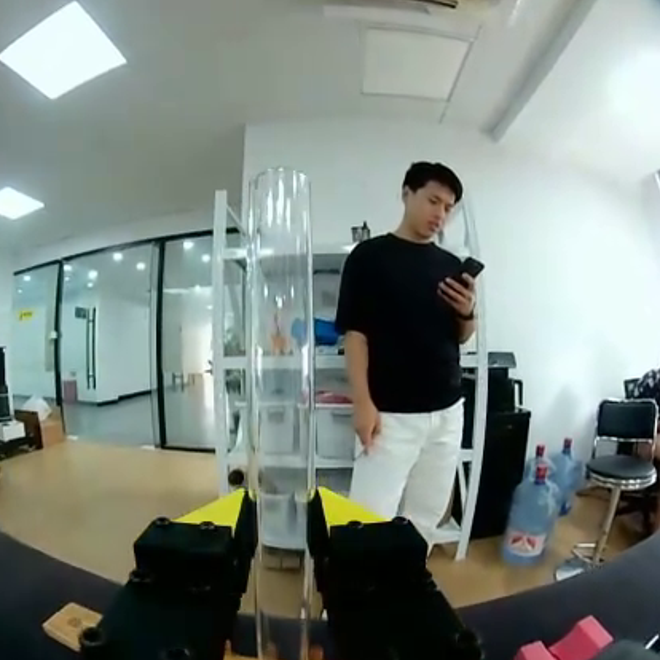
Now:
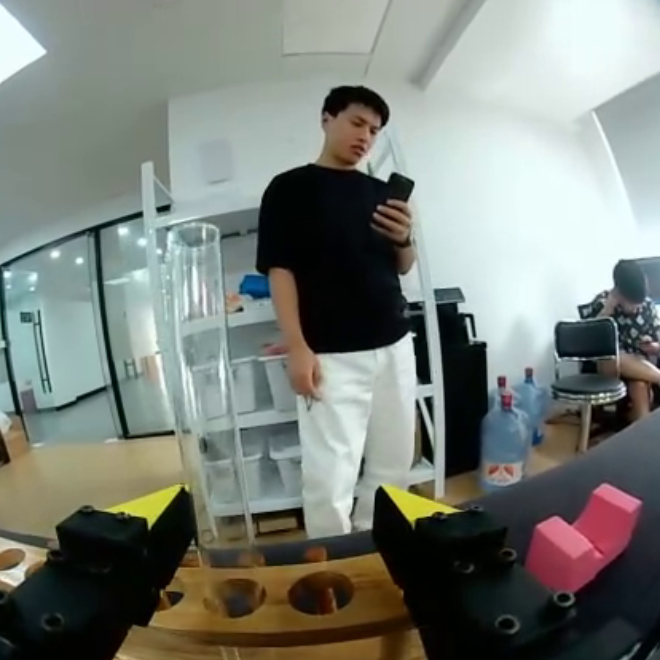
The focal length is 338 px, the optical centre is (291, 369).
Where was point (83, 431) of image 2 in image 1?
[121, 432]
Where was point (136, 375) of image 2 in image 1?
[182, 388]
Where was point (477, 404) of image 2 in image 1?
[513, 471]
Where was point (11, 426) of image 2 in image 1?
[50, 415]
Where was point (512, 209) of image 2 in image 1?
[572, 275]
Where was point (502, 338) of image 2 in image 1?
[547, 407]
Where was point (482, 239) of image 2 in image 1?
[540, 304]
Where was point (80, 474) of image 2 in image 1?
[111, 475]
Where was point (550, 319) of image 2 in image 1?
[596, 393]
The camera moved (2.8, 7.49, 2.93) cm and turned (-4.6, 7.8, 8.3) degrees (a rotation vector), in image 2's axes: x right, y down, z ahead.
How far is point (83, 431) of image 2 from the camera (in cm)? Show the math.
Same point in image 1: (121, 432)
Lens distortion: too large to triangulate
Estimated depth ~ 337.7 cm
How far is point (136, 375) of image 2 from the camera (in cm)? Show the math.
Same point in image 1: (182, 388)
Lens distortion: too large to triangulate
Estimated depth ~ 323.1 cm
